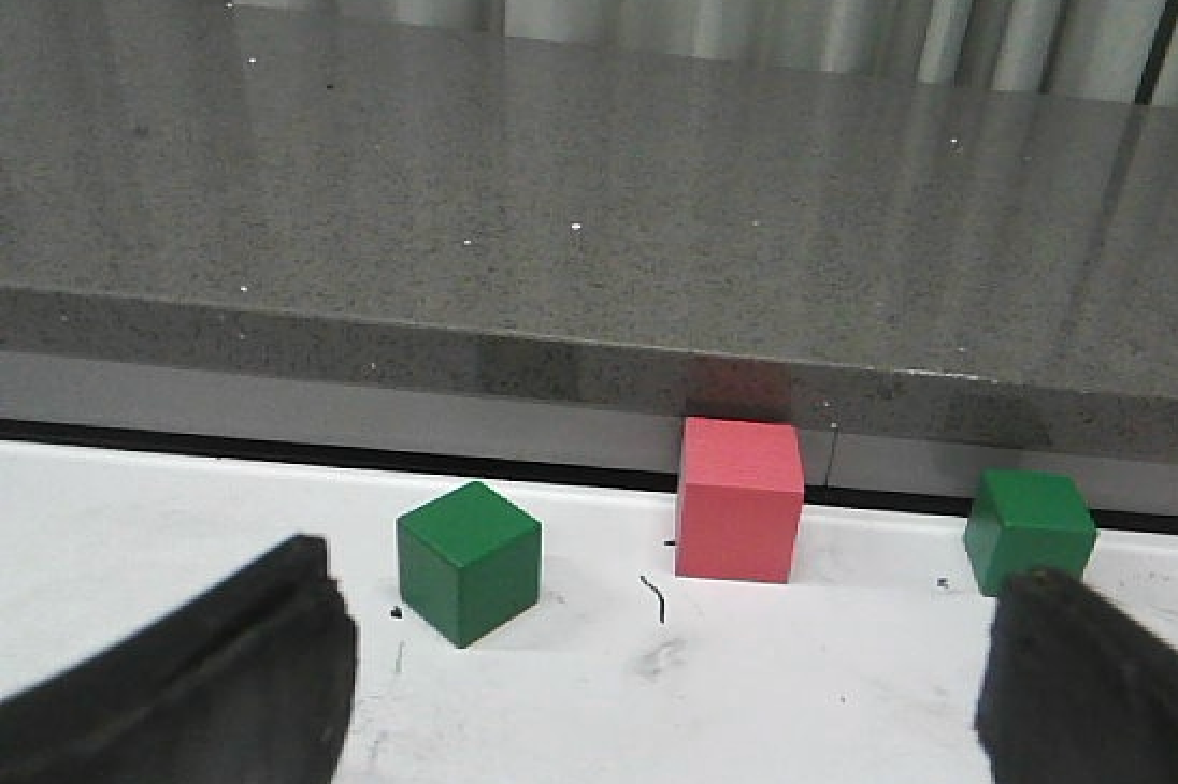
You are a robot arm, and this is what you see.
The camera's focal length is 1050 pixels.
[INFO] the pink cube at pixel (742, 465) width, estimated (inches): 2.4
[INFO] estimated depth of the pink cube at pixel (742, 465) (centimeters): 52.7
